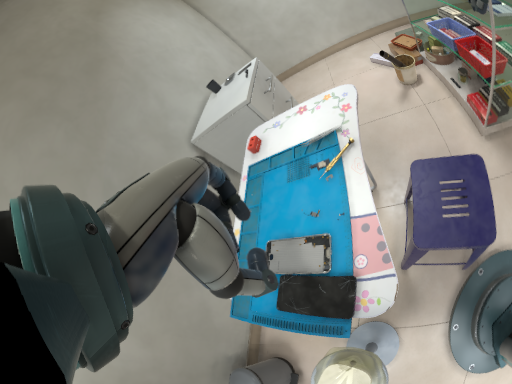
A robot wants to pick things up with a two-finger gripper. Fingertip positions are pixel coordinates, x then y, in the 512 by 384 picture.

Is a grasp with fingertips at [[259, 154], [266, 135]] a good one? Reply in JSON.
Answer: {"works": false, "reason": "misses"}

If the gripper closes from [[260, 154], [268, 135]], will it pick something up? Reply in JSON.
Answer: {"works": false, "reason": "misses"}

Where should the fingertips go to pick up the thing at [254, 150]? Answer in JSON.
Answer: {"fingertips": [[254, 155], [262, 136]]}

